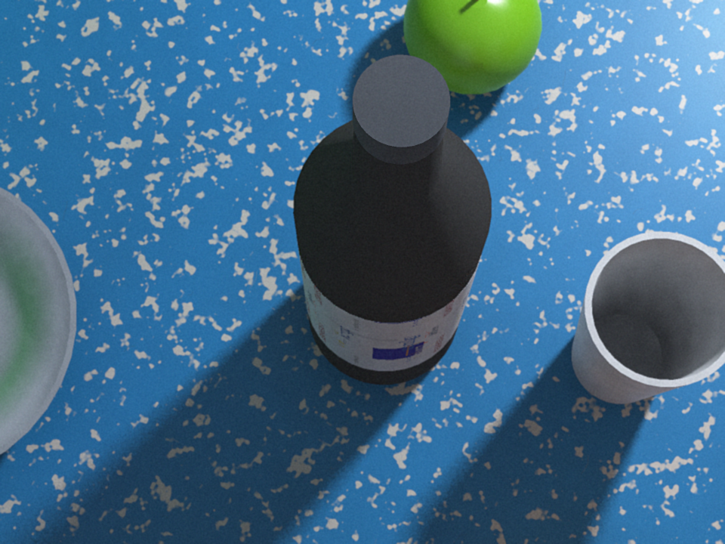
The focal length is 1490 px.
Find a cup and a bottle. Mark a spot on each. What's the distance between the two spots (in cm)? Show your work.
Cup: at (651, 318), depth ≈ 73.5 cm
Bottle: at (390, 227), depth ≈ 52.4 cm
Offset in the image plane ≈ 13.8 cm
Depth offset = 73.5 - 52.4 = 21.1 cm
Total distance = √(offset in the image plane² + depth offset²) = √(13.8² + 21.1²) = 25.2 cm
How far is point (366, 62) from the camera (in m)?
0.782
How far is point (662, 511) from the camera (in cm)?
72.7
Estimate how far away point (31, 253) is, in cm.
73.9
